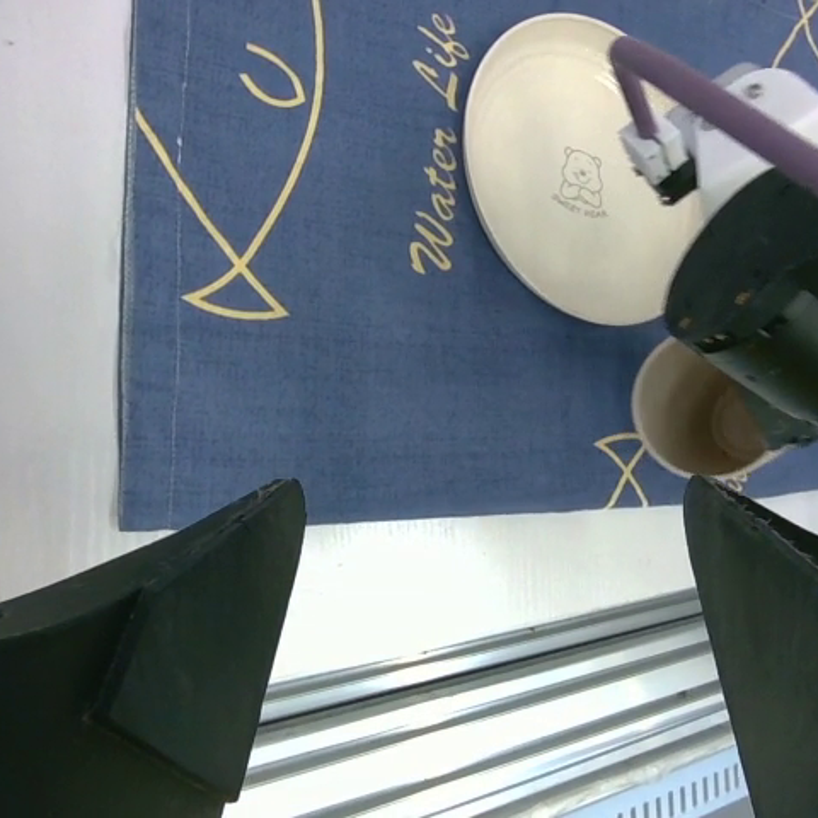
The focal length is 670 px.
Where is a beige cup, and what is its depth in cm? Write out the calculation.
Pixel: (696, 426)
Endpoints: (641, 366), (747, 472)
Size in the image = sqrt((747 - 641)^2 + (472 - 366)^2) = 150 px
Physical size: about 8.3 cm
Depth = focal length * physical size / size in the image = 670 * 8.3 / 150 = 37.1 cm
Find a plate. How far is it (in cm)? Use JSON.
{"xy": [578, 229], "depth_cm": 43.1}
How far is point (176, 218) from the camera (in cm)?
31.3
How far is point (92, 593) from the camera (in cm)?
8.5
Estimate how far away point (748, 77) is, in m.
0.241
